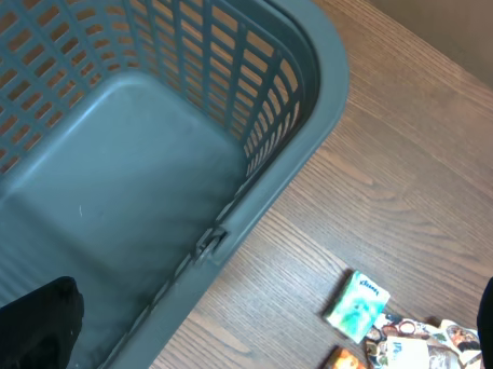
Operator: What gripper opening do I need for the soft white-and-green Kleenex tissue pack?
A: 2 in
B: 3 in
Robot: A
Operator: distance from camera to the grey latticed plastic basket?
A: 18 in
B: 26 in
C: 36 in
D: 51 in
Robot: A
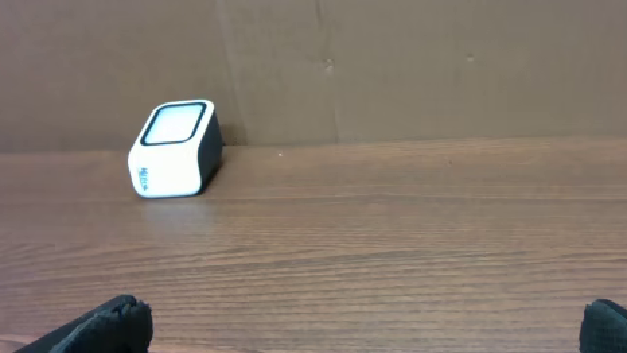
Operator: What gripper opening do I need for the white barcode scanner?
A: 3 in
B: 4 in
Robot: B
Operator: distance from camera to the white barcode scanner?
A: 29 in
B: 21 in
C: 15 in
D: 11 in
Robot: B
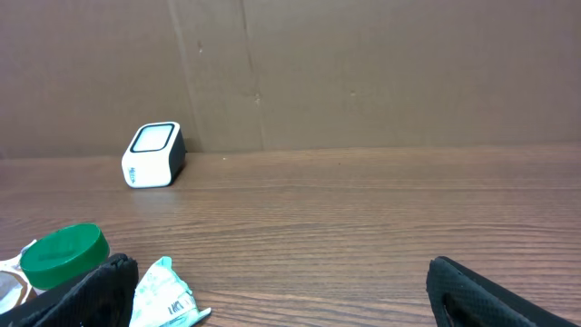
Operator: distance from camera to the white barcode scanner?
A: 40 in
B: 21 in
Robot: B
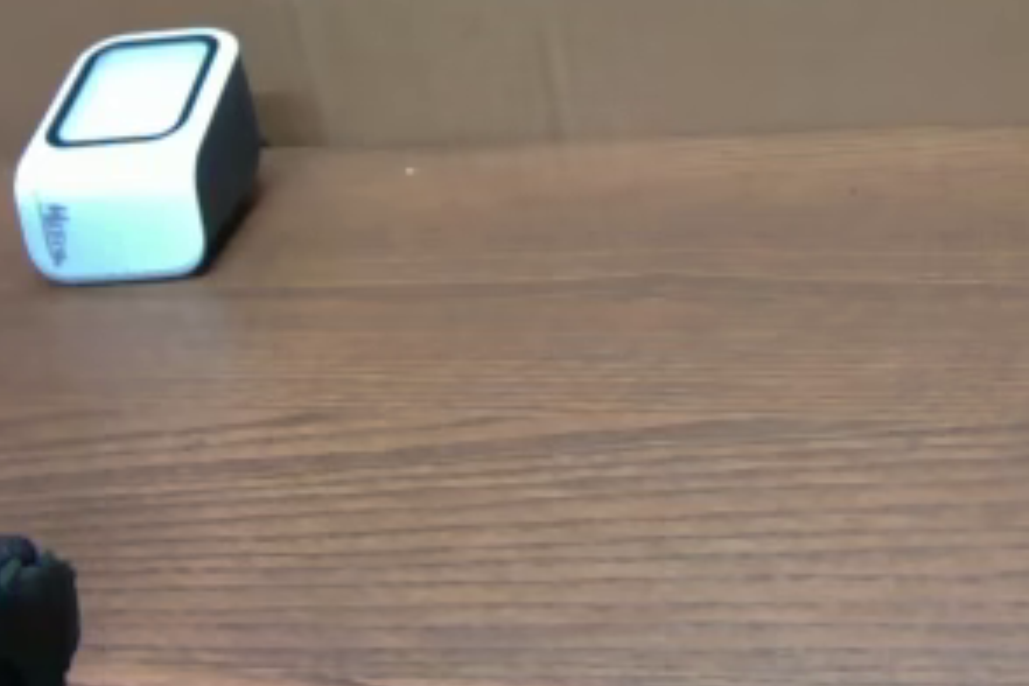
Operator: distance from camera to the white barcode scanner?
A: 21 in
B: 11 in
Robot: A
